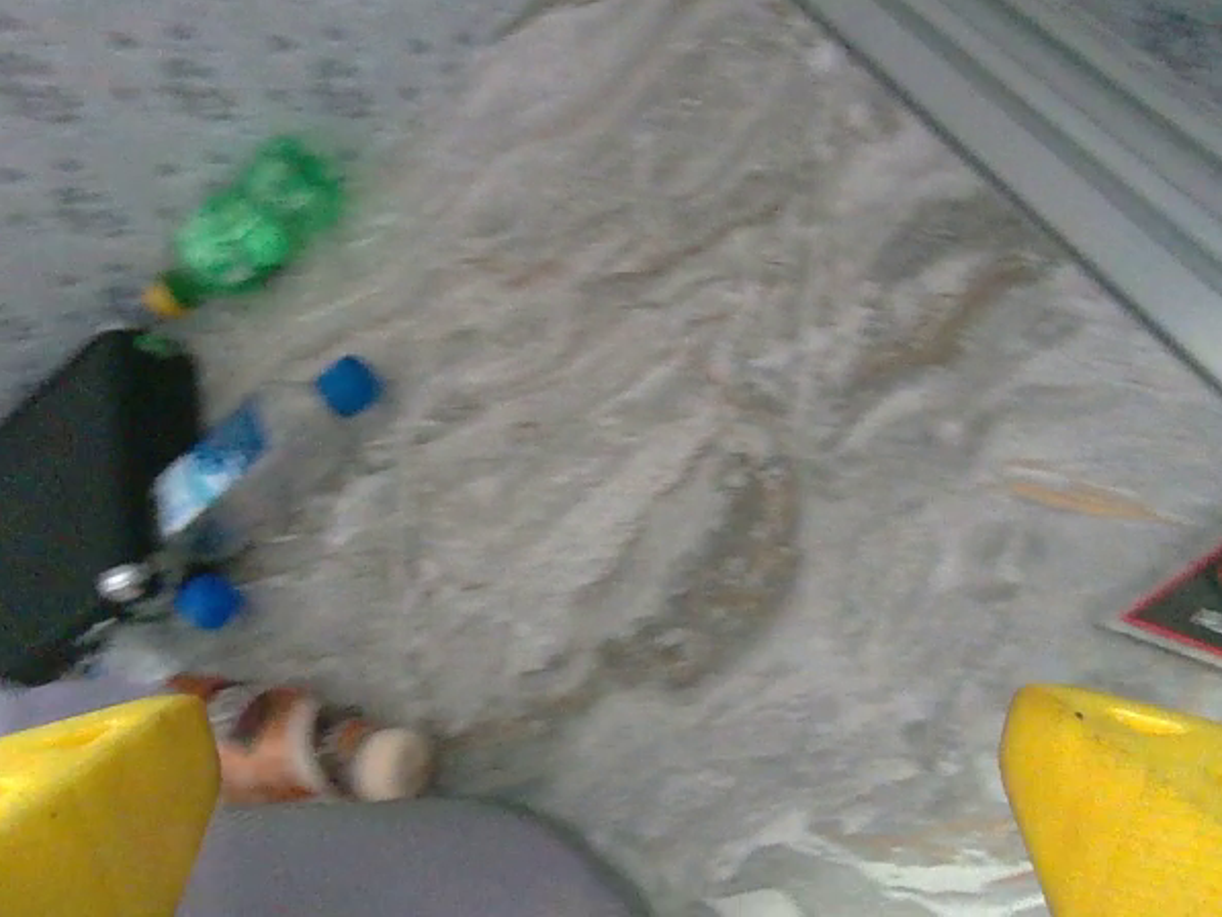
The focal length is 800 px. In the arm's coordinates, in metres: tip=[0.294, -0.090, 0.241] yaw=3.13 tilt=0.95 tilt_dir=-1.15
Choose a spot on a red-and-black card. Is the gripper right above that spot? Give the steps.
Red-and-black card: pixel (1214, 600)
Spot straight below the gripper: (946, 739)
Gap right in the picture ≈ 0.085 m
Gap up in the picture ≈ 0.036 m
Picture right, in the arm's axes = (cos(yaw), sin(yaw)) = (cos(3.13), sin(3.13)) = (-1.000, 0.012)
Picture up, in the arm's axes = (-sin(yaw), cos(yaw)) = (-0.012, -1.000)
Move = gap right × picture right + gap up × picture up = 0.085 × (-1.000, 0.012) + 0.036 × (-0.012, -1.000) = (-0.085, -0.035) m
New position = tip + move = (0.294, -0.090) + (-0.085, -0.035) = (0.209, -0.125) m
Length of the move = √((-0.085)² + (-0.035)²) = 0.092 m
Lined up (within 0.02 m)? 0.092 ≥ 0.02, so no
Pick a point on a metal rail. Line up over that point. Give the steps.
Metal rail: pixel (1010, 119)
Spot straight below the gripper: (946, 739)
Gap right in the picture ≈ 0.066 m
Gap up in the picture ≈ 0.234 m
Picture right, in the arm's axes = (cos(yaw), sin(yaw)) = (cos(3.13), sin(3.13)) = (-1.000, 0.012)
Picture up, in the arm's axes = (-sin(yaw), cos(yaw)) = (-0.012, -1.000)
Move = gap right × picture right + gap up × picture up = 0.066 × (-1.000, 0.012) + 0.234 × (-0.012, -1.000) = (-0.069, -0.233) m
New position = tip + move = (0.294, -0.090) + (-0.069, -0.233) = (0.225, -0.323) m
Length of the move = √((-0.069)² + (-0.233)²) = 0.243 m
Lined up before the move (within 0.02 m)? 0.243 ≥ 0.02, so no
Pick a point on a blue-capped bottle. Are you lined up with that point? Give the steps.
Blue-capped bottle: pixel (252, 447)
Spot straight below the gripper: (946, 739)
Gap right in the picture ≈ -0.319 m
Gap up in the picture ≈ 0.156 m
Picture right, in the arm's axes = (cos(yaw), sin(yaw)) = (cos(3.13), sin(3.13)) = (-1.000, 0.012)
Picture up, in the arm's axes = (-sin(yaw), cos(yaw)) = (-0.012, -1.000)
Move = gap right × picture right + gap up × picture up = -0.319 × (-1.000, 0.012) + 0.156 × (-0.012, -1.000) = (0.317, -0.160) m
New position = tip + move = (0.294, -0.090) + (0.317, -0.160) = (0.611, -0.250) m
Length of the move = √(0.317² + (-0.160)²) = 0.355 m
Lined up (within 0.02 m)? 0.355 ≥ 0.02, so no
